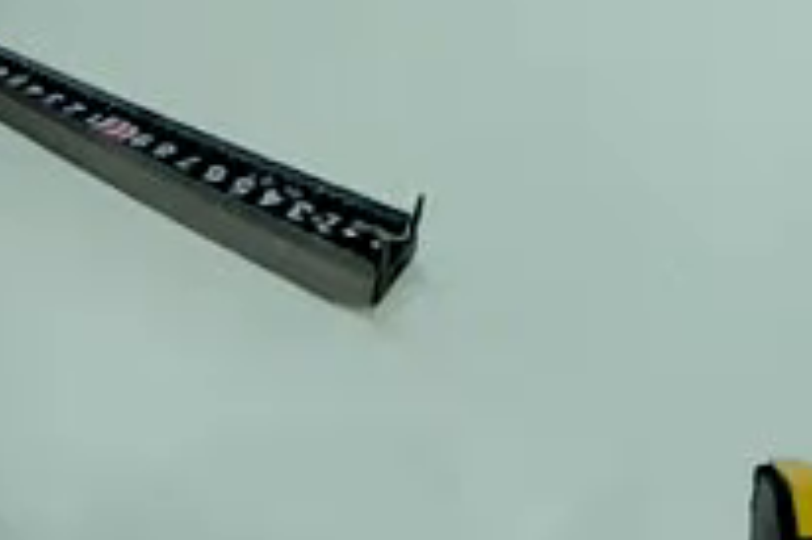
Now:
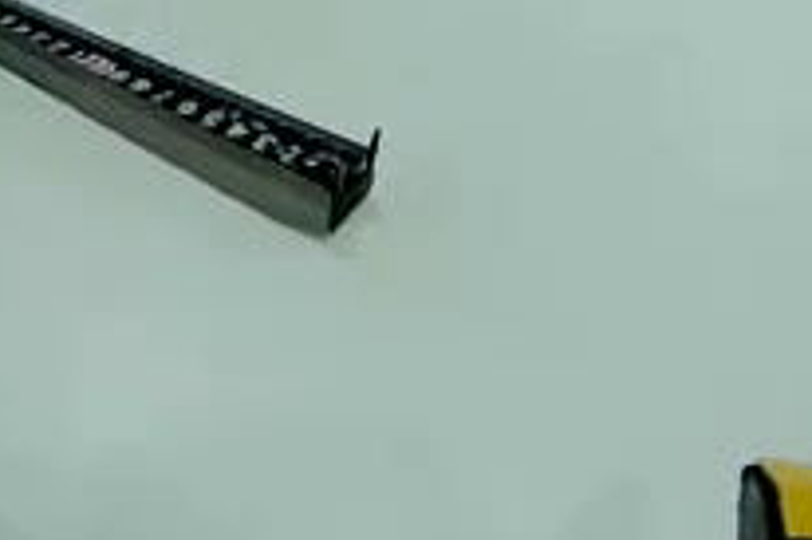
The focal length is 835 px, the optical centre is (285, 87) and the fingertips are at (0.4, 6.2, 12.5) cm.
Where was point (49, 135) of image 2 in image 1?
[67, 203]
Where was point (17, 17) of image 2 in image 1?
[29, 77]
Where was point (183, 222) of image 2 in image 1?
[212, 295]
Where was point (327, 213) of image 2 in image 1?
[370, 285]
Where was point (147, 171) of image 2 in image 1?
[176, 243]
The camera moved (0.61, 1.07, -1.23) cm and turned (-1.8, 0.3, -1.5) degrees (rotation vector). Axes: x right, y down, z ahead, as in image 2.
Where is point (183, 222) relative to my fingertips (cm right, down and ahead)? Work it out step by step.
Same point in image 1: (212, 295)
Lens distortion: too large to triangulate
Depth ≈ 23.7 cm
Right of the camera = (x - centre x) · depth / focal length = (183 - 285) · 23.7 / 835 = -2.9 cm
Down from the camera = (y - centre y) · depth / focal length = (222 - 87) · 23.7 / 835 = 3.8 cm
From the fingertips = (right, down, depth) - fingertips = (-2.9, 3.8, 23.7) - (0.4, 6.2, 12.5) = (-3.3, -2.4, 11.2) cm
Between the fingers? no
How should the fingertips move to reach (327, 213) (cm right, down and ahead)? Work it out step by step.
Same point in image 1: (370, 285)
Lens distortion: too large to triangulate
Depth ≈ 23.3 cm
Right of the camera = (x - centre x) · depth / focal length = (327 - 285) · 23.3 / 835 = 1.2 cm
Down from the camera = (y - centre y) · depth / focal length = (213 - 87) · 23.3 / 835 = 3.5 cm
From the fingertips = (right, down, depth) - fingertips = (1.2, 3.5, 23.3) - (0.4, 6.2, 12.5) = (0.8, -2.7, 10.8) cm
Between the fingers? no
